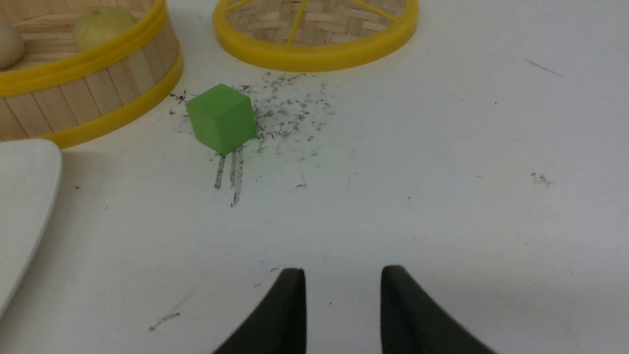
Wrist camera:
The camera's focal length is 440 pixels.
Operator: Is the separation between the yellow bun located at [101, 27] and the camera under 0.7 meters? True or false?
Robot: true
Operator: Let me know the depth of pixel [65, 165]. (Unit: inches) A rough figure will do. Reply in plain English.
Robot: Measured from the camera, pixel [65, 165] is 13 inches away.
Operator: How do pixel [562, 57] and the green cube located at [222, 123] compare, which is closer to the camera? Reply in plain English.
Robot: Of the two, pixel [562, 57] and the green cube located at [222, 123], the one nearest the camera is the green cube located at [222, 123].
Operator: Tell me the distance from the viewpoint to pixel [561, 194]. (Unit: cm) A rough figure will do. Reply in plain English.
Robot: The camera sees pixel [561, 194] at a depth of 28 centimeters.
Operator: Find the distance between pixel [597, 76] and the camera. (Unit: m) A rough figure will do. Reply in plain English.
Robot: The estimated depth of pixel [597, 76] from the camera is 0.38 meters.
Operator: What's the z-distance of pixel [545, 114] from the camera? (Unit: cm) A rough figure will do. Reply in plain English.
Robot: From where the picture was taken, pixel [545, 114] is about 35 centimeters away.
